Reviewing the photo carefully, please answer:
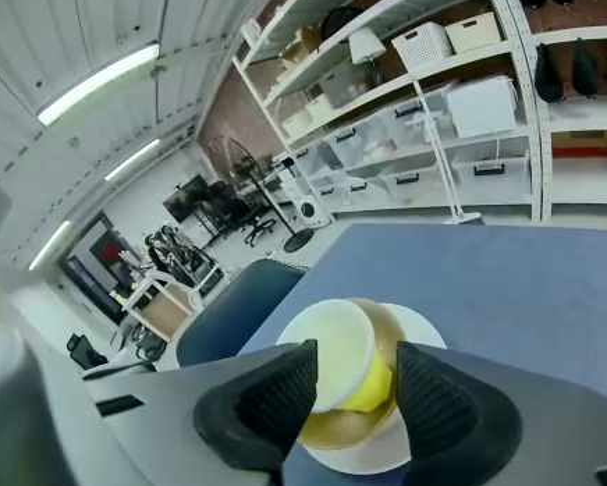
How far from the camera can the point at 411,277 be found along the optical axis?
0.225 meters

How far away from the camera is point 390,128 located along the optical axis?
3.547 ft

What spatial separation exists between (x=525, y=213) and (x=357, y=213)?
61.07 inches

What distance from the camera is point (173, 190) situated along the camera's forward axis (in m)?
5.117

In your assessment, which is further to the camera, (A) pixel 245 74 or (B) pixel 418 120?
(A) pixel 245 74

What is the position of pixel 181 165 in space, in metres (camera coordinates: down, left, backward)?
(-1.968, 3.235, -5.182)

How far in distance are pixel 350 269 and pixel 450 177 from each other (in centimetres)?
98.3

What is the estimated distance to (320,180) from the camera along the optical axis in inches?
78.72

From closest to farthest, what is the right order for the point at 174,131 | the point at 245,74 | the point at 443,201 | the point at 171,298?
the point at 443,201
the point at 245,74
the point at 171,298
the point at 174,131

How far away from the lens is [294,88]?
1727mm

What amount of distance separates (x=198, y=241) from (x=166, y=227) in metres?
1.741

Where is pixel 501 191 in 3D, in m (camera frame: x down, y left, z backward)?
(-0.296, -1.082, -0.817)

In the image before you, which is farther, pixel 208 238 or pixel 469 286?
pixel 208 238

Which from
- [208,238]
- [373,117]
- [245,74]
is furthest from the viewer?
[208,238]

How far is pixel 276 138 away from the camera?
3.096 meters

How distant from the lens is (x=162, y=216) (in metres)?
5.016

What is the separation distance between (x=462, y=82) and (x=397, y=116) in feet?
1.872

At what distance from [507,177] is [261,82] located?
305.5 cm

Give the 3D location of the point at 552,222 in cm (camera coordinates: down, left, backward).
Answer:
(-12.1, -139.7, -67.3)

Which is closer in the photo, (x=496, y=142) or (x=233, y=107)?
(x=496, y=142)

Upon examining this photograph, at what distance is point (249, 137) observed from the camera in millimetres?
3540

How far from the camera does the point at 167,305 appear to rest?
8.767ft

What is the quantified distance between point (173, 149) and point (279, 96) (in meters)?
4.340
